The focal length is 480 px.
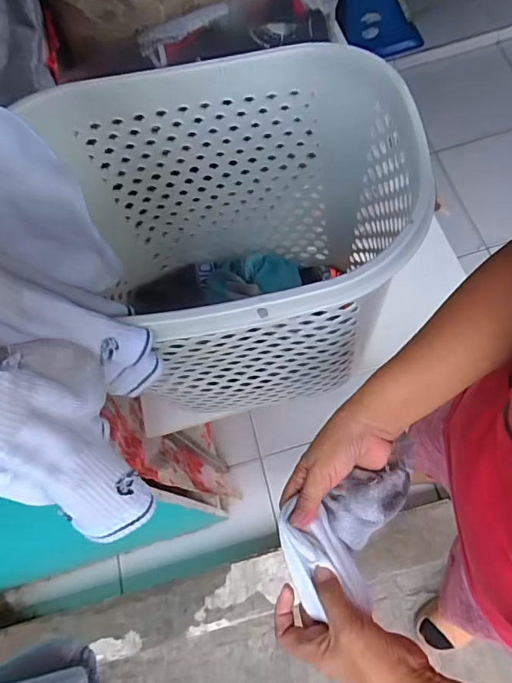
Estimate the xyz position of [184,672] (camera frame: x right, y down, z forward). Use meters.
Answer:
(-0.159, 0.747, 1.117)

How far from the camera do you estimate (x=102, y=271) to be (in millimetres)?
486

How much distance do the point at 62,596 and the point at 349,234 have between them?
3.784ft

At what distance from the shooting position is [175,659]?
1127 mm

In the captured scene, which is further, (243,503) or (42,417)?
(243,503)

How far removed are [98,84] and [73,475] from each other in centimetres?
42.0

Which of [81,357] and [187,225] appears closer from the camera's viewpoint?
[81,357]

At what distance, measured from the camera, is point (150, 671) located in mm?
1115

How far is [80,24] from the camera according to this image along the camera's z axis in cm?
94.5

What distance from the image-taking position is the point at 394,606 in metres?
1.070

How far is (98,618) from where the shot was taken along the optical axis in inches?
44.29

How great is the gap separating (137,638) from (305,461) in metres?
0.904

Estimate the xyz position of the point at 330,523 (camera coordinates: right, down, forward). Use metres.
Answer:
(0.065, 0.154, 0.408)

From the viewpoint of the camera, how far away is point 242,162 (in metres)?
0.651

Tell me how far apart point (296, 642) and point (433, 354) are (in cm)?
25.5

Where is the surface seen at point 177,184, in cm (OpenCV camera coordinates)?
(-10.8, -22.1, 68.3)

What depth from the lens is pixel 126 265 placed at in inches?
32.08

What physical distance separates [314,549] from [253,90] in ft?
1.597

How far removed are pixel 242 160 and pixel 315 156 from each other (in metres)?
0.099

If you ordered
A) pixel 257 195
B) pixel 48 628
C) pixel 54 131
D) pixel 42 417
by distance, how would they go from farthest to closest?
1. pixel 48 628
2. pixel 257 195
3. pixel 54 131
4. pixel 42 417

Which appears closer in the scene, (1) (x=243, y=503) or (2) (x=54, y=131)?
(2) (x=54, y=131)

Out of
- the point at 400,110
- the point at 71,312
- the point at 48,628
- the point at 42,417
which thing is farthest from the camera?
the point at 48,628

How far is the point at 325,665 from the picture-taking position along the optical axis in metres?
0.358
